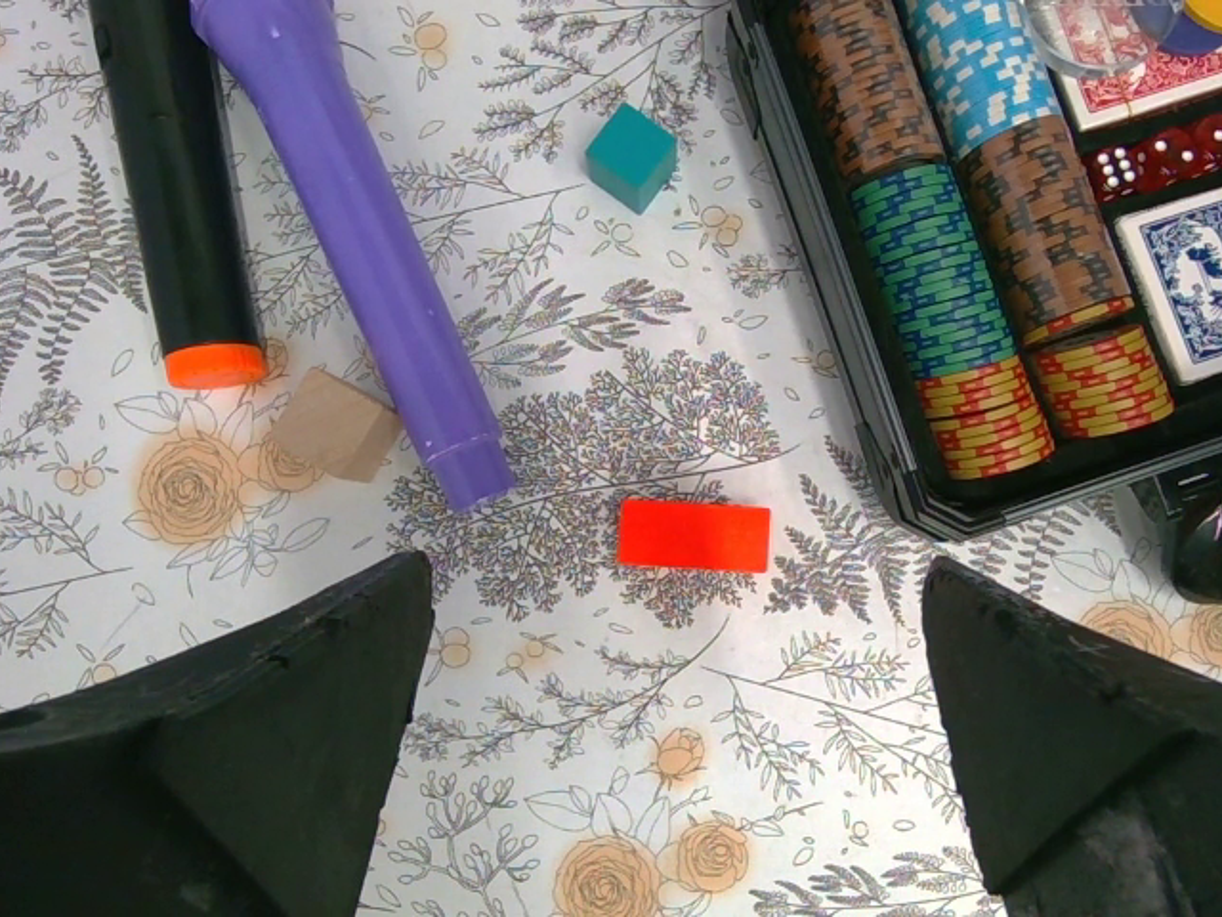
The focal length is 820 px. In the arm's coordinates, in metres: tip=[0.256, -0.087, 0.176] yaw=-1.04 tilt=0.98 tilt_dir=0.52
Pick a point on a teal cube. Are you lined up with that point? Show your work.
Teal cube: at (634, 148)
Spot straight below the gripper: (666, 563)
Gap right in the picture ≈ -0.012 m
Gap up in the picture ≈ 0.151 m
Picture right, in the arm's axes = (cos(yaw), sin(yaw)) = (cos(-1.04), sin(-1.04)) = (0.506, -0.862)
Picture up, in the arm's axes = (-sin(yaw), cos(yaw)) = (0.862, 0.506)
Move = gap right × picture right + gap up × picture up = -0.012 × (0.506, -0.862) + 0.151 × (0.862, 0.506) = (0.124, 0.087) m
New position = tip + move = (0.256, -0.087) + (0.124, 0.087) = (0.380, 0.000) m
Length of the move = √(0.124² + 0.087²) = 0.151 m
Lined up (within 0.02 m)? 0.151 ≥ 0.02, so no
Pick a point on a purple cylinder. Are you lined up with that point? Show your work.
Purple cylinder: at (270, 37)
Spot straight below the gripper: (666, 563)
Gap right in the picture ≈ -0.140 m
Gap up in the picture ≈ 0.182 m
Picture right, in the arm's axes = (cos(yaw), sin(yaw)) = (cos(-1.04), sin(-1.04)) = (0.506, -0.862)
Picture up, in the arm's axes = (-sin(yaw), cos(yaw)) = (0.862, 0.506)
Move = gap right × picture right + gap up × picture up = -0.140 × (0.506, -0.862) + 0.182 × (0.862, 0.506) = (0.086, 0.213) m
New position = tip + move = (0.256, -0.087) + (0.086, 0.213) = (0.342, 0.126) m
Length of the move = √(0.086² + 0.213²) = 0.230 m
Lined up (within 0.02 m)? 0.230 ≥ 0.02, so no
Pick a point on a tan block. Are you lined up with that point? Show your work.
Tan block: at (337, 428)
Spot straight below the gripper: (666, 563)
Gap right in the picture ≈ -0.116 m
Gap up in the picture ≈ 0.046 m
Picture right, in the arm's axes = (cos(yaw), sin(yaw)) = (cos(-1.04), sin(-1.04)) = (0.506, -0.862)
Picture up, in the arm's axes = (-sin(yaw), cos(yaw)) = (0.862, 0.506)
Move = gap right × picture right + gap up × picture up = -0.116 × (0.506, -0.862) + 0.046 × (0.862, 0.506) = (-0.019, 0.123) m
New position = tip + move = (0.256, -0.087) + (-0.019, 0.123) = (0.237, 0.036) m
Length of the move = √((-0.019)² + 0.123²) = 0.124 m
Lined up (within 0.02 m)? 0.124 ≥ 0.02, so no
